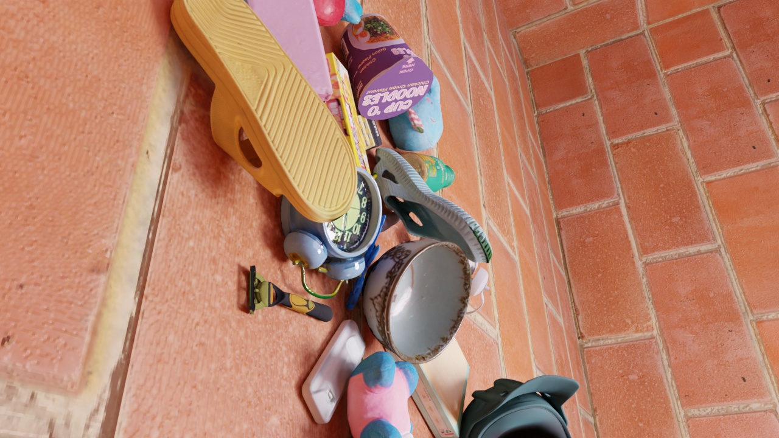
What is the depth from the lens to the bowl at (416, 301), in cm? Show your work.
Edge pixels: (417, 240), (416, 364)
Physical size across the view ≈ 16.0 cm
Apparent size = √((417 − 416)² + (364 − 240)²) = 124 px
Focal length ≈ 560 px
Depth = focal length × physical size ÷ apparent size = 560 × 16.0 ÷ 124 = 72.3 cm
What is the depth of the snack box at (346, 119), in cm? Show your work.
Edge pixels: (331, 52), (357, 166)
Physical size across the view ≈ 14.9 cm
Apparent size = √((357 − 331)² + (166 − 52)²) = 117 px
Depth = focal length × physical size ÷ apparent size = 560 × 14.9 ÷ 117 = 71.3 cm
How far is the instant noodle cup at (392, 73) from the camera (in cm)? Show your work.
Edge pixels: (347, 26), (416, 104)
Physical size across the view ≈ 15.7 cm
Apparent size = √((416 − 347)² + (104 − 26)²) = 104 px
Depth = focal length × physical size ÷ apparent size = 560 × 15.7 ÷ 104 = 84.5 cm
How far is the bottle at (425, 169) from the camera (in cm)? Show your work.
Edge pixels: (404, 152), (438, 191)
Physical size across the view ≈ 9.3 cm
Apparent size = √((438 − 404)² + (191 − 152)²) = 52 px
Depth = focal length × physical size ÷ apparent size = 560 × 9.3 ÷ 52 = 100.2 cm
